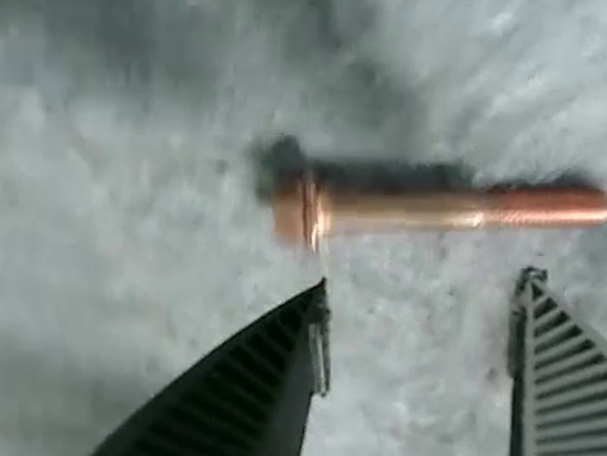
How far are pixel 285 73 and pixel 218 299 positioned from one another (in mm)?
63

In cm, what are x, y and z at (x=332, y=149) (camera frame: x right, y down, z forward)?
(0.7, -1.8, 15.9)

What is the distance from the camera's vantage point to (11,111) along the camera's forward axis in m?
0.167

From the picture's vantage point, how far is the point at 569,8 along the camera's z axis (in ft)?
0.453

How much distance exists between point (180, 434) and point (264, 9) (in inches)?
3.62

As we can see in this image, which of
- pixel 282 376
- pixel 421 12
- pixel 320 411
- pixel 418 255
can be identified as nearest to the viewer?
pixel 282 376

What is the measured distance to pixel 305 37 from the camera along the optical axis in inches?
5.86

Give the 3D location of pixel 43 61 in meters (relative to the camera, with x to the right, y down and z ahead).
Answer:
(-0.059, -0.038, 0.160)

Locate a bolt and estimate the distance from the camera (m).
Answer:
(441,209), 0.159 m

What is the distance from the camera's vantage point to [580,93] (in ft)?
0.476

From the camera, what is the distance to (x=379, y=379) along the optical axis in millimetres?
185

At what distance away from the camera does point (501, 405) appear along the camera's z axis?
0.183m

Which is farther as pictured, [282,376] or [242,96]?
[242,96]

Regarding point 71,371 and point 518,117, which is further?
point 71,371

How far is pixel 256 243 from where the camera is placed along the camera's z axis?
0.566 feet

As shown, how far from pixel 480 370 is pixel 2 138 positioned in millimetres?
133

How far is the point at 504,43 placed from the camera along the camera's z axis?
143 mm
